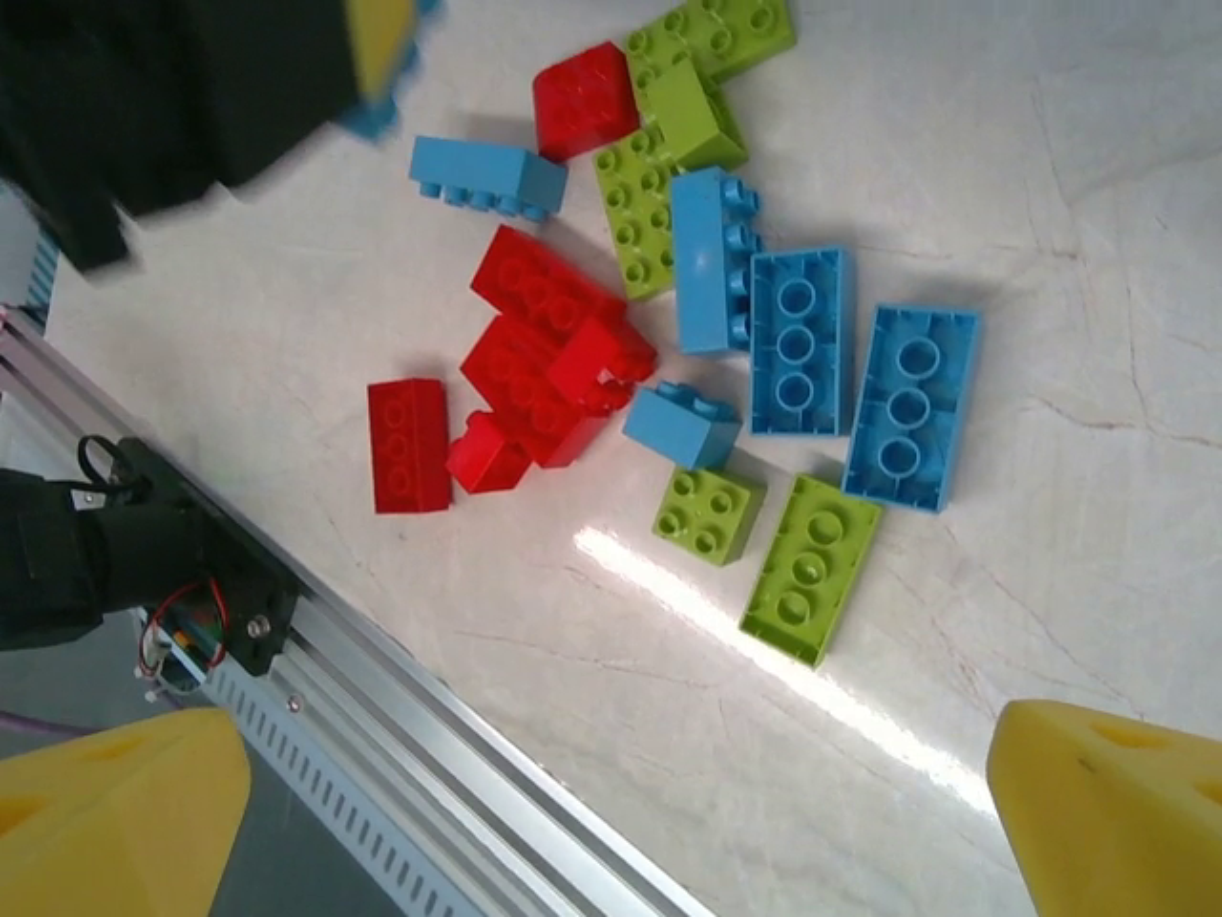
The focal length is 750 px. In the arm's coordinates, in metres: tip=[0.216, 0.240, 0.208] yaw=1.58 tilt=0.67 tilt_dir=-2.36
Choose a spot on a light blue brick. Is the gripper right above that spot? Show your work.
Light blue brick: pixel (804, 291)
Where the gripper would land: (885, 557)
Offset right in the picture ≈ -0.021 m
Offset up in the picture ≈ 0.092 m
Picture right, in the arm's axes = (cos(yaw), sin(yaw)) = (cos(1.58), sin(1.58)) = (-0.009, 1.000)
Picture up, in the arm's axes = (-sin(yaw), cos(yaw)) = (-1.000, -0.009)
Move = offset right * picture right + offset up * picture up = -0.021 * (-0.009, 1.000) + 0.092 * (-1.000, -0.009) = (-0.092, -0.022) m
New position = tip + move = (0.216, 0.240) + (-0.092, -0.022) = (0.124, 0.218) m
Distance to move = sqrt((-0.092)^2 + (-0.022)^2) = 0.095 m
Lined up (within 0.02 m)? 0.095 >= 0.02, so no
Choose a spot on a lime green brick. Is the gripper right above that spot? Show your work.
Lime green brick: pixel (634, 167)
Where the gripper would land: (885, 557)
Offset right in the picture ≈ -0.091 m
Offset up in the picture ≈ 0.153 m
Picture right, in the arm's axes = (cos(yaw), sin(yaw)) = (cos(1.58), sin(1.58)) = (-0.009, 1.000)
Picture up, in the arm's axes = (-sin(yaw), cos(yaw)) = (-1.000, -0.009)
Move = offset right * picture right + offset up * picture up = -0.091 * (-0.009, 1.000) + 0.153 * (-1.000, -0.009) = (-0.152, -0.092) m
New position = tip + move = (0.216, 0.240) + (-0.152, -0.092) = (0.064, 0.148) m
Distance to move = sqrt((-0.152)^2 + (-0.092)^2) = 0.178 m
Lined up (within 0.02 m)? 0.178 >= 0.02, so no
